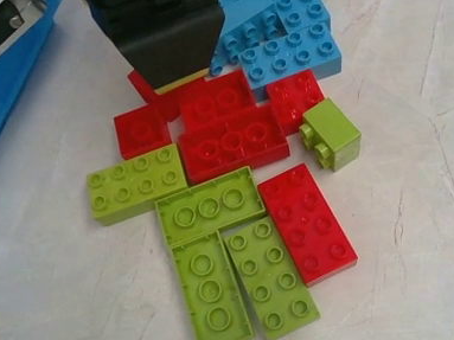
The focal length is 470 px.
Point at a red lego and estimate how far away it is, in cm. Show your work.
Pixel: (321, 251)
Endpoints: (281, 174), (333, 274)
Apparent size = sqrt((333 - 281)**2 + (274 - 174)**2) = 113 px
True size ~ 6.4 cm
Depth = focal length * true size / apparent size = 470 * 6.4 / 113 = 26.6 cm
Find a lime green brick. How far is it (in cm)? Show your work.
Pixel: (330, 133)
Endpoints: (308, 110), (352, 161)
Apparent size = sqrt((352 - 308)**2 + (161 - 110)**2) = 67 px
True size ~ 4.2 cm
Depth = focal length * true size / apparent size = 470 * 4.2 / 67 = 29.5 cm
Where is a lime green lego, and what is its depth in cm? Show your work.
Pixel: (125, 191)
Endpoints: (91, 203), (183, 168)
Apparent size = sqrt((183 - 91)**2 + (203 - 168)**2) = 98 px
True size ~ 6.3 cm
Depth = focal length * true size / apparent size = 470 * 6.3 / 98 = 30.2 cm
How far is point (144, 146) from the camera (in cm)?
30.5
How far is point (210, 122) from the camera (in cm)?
30.0
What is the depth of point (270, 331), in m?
0.252
